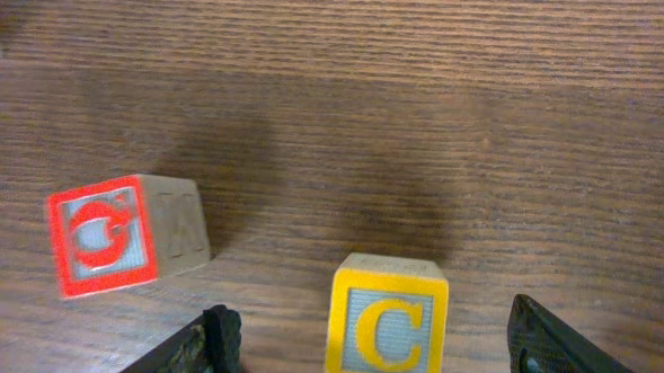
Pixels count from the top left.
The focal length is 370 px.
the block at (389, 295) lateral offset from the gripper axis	0.3 inches right
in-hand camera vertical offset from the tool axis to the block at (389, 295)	0.3 inches up
